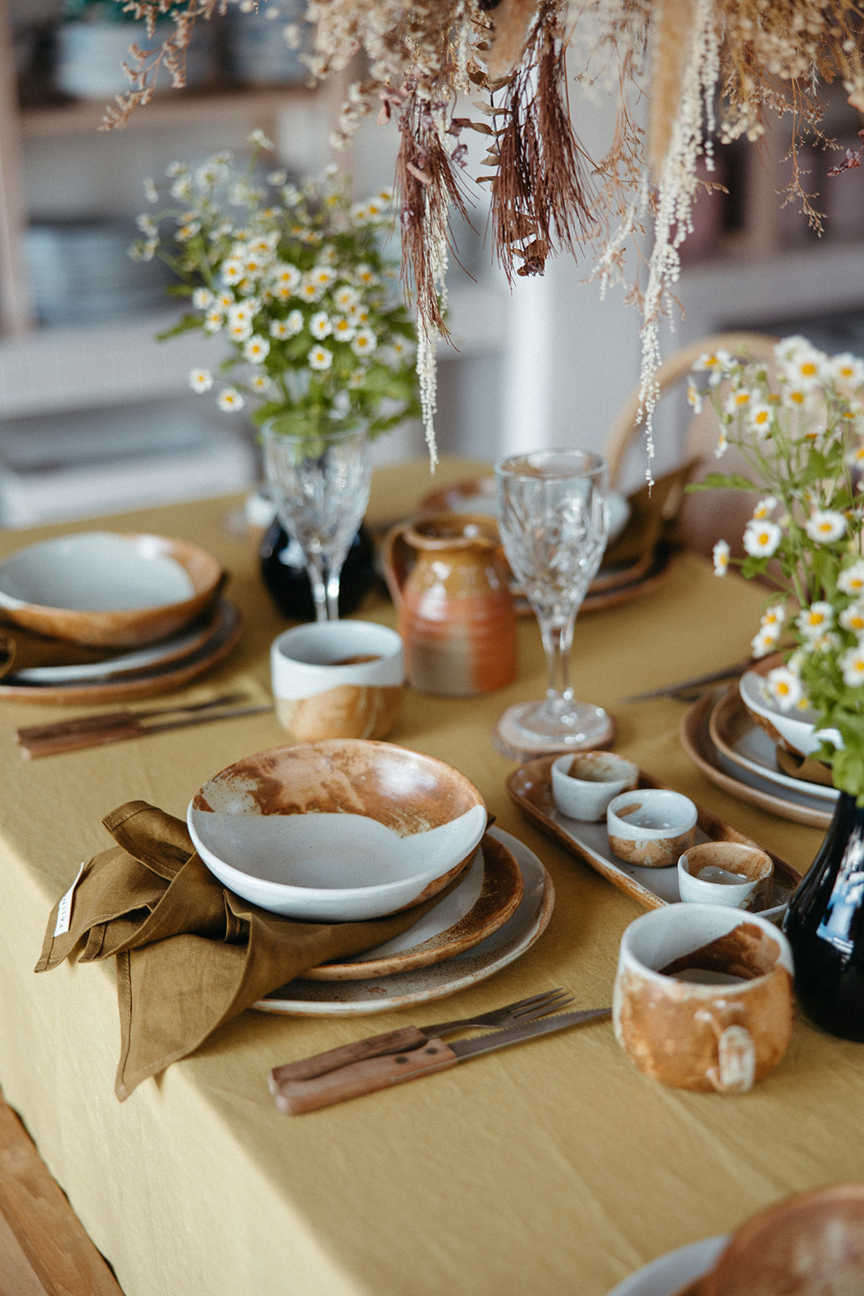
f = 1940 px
Question: I'd like to know the distance between the knife with wooden handle near column 412, row 1063 and the stacked ceramic plate near column 373, row 868. Report lengths in m. A rough figure will do.
Answer: 0.2 m

Question: Quick one: depth of the fork with wooden handle near column 414, row 1038?
A) 2.4 m
B) 1.1 m
Answer: B

Question: ok so the spot at column 585, row 680 and the knife with wooden handle near column 412, row 1063, which one is further away from the camera in this shot
A) the knife with wooden handle near column 412, row 1063
B) the spot at column 585, row 680
Answer: B

Question: The spot at column 735, row 747 is less than 2.7 m from camera, true?
A) Yes
B) No
Answer: A

Question: Estimate how far from the lens the stacked ceramic plate near column 373, row 868 is.
A) 2.6 m
B) 1.3 m
C) 0.6 m
Answer: B

Question: Find the distance between the crystal wine glass near column 555, row 585 and the camera.
A) 6.0 m
B) 3.0 m
C) 1.5 m
Answer: C

Question: Quick check: how far is the crystal wine glass near column 555, row 585 from the spot at column 735, row 747?
A) 0.3 m
B) 0.7 m
C) 0.2 m
D) 1.3 m
Answer: C

